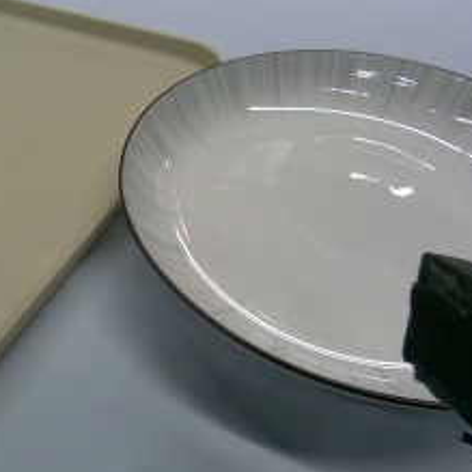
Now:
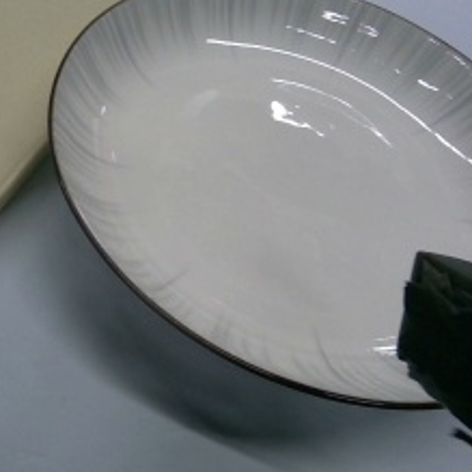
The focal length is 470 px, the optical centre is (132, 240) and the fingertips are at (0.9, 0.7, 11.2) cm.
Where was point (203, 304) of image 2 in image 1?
[262, 326]
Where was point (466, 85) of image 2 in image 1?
out of view
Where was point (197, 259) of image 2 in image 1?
[255, 290]
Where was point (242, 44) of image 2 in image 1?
[289, 108]
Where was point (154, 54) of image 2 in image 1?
[209, 123]
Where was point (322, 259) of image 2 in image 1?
[378, 287]
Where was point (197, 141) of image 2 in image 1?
[252, 192]
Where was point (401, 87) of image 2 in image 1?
[451, 128]
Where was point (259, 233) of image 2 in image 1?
[314, 266]
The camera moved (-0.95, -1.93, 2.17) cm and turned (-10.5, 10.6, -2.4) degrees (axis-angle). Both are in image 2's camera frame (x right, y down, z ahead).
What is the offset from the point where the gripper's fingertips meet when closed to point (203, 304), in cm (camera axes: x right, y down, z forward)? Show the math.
Same point in image 1: (262, 326)
Lens distortion: small
Corrected for the turn = (262, 326) rotated by (10.5, -10.6, 2.4) degrees = (169, 241)
Shift in y = 241 - 304 = -63 px
Pixels from centre = 241 - 240 = 1 px
Depth = (focal length * move down - pixels from centre * move ahead) / shift = (470 * (-1.93) - 1 * 2.17) / (-63) = (-907.1 - 2.17) / (-63) = -909.27 / (-63) = 14.4 cm
Right of the camera = (x - centre x) * depth / focal length = (203 - 132) * 14.4 / 470 = 2.2 cm
Down from the camera = (y - centre y) * depth / focal length = (304 - 240) * 14.4 / 470 = 2.0 cm
Offset = (right, down, depth) - fingertips = (2.2, 2.0, 14.4) - (0.9, 0.7, 11.2) = (1.3, 1.3, 3.2) cm
Between the fingers? no
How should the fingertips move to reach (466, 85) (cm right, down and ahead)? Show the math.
Same point in image 1: out of view, so can't triangulate
Depth by eye: about 19.6 cm
Right of the camera: about 14.1 cm
Down from the camera: about -6.6 cm
Offset = (right, down, depth) - fingertips = (14.1, -6.6, 19.6) - (0.9, 0.7, 11.2) = (13.2, -7.3, 8.4) cm
Between the fingers? no
